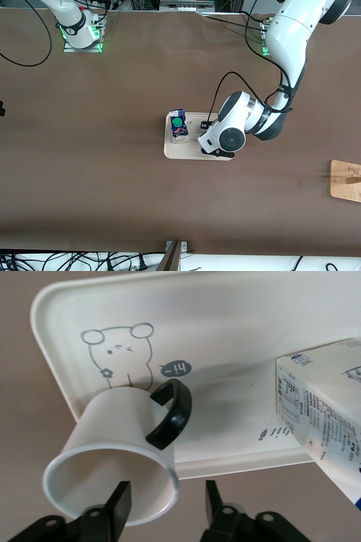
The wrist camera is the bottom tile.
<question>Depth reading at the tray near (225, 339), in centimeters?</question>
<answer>It's 18.9 cm away.</answer>
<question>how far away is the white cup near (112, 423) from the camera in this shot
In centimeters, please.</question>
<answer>Close to 15.1 cm.</answer>
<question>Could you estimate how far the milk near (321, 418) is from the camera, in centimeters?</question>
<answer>The milk near (321, 418) sits about 16.2 cm away.</answer>
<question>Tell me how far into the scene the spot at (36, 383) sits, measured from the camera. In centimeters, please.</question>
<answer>I'd say 20.2 cm.</answer>
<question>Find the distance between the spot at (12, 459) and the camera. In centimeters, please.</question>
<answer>Roughly 25.0 cm.</answer>
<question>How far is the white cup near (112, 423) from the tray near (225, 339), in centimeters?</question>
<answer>11.7 cm</answer>
